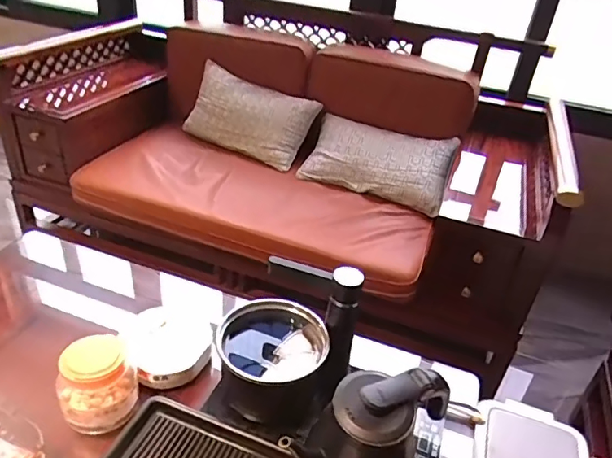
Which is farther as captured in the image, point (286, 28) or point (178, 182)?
point (286, 28)

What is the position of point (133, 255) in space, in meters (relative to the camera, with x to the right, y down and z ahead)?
(-0.595, 0.090, 1.716)

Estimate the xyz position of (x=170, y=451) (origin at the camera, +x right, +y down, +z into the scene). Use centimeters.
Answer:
(-19.8, 32.6, 72.5)

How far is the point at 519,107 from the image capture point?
1.708m

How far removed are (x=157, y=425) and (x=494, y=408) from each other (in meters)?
0.654

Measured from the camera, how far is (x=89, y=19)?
95.31 inches

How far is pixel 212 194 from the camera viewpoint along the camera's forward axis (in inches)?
60.58

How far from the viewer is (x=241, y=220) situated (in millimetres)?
1534

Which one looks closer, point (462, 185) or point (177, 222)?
point (177, 222)

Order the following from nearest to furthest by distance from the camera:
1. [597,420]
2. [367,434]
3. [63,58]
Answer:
1. [367,434]
2. [597,420]
3. [63,58]

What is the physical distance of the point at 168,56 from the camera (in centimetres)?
179.3

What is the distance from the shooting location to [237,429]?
747 mm

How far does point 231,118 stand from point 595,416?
1.366 metres

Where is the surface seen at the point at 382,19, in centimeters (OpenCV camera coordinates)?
(25.2, -68.6, 165.7)

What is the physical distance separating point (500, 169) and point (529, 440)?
1033mm

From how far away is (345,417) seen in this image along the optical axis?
23.44 inches

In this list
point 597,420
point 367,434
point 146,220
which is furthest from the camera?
point 146,220

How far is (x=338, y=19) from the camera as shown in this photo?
173.2cm

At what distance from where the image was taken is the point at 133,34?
190.0 centimetres

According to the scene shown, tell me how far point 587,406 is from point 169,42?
1.730m

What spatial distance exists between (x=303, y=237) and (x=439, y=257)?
0.417m

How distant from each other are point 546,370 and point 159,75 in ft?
5.639

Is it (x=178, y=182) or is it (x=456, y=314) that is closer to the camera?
(x=456, y=314)
